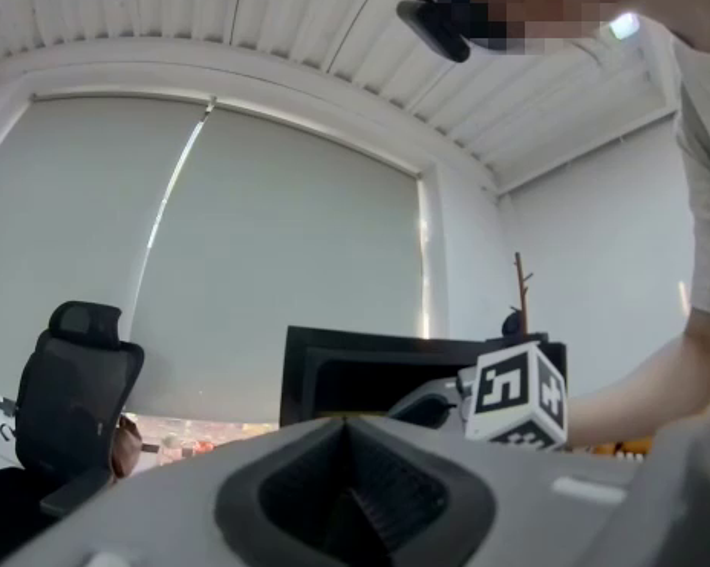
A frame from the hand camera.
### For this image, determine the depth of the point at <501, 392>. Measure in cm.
16.6cm

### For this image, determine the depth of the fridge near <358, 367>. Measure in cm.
23.7cm

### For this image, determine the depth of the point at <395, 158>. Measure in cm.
172.5cm

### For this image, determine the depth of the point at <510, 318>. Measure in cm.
128.0cm

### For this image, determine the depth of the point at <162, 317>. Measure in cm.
83.0cm

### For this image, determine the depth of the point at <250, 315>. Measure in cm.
102.6cm

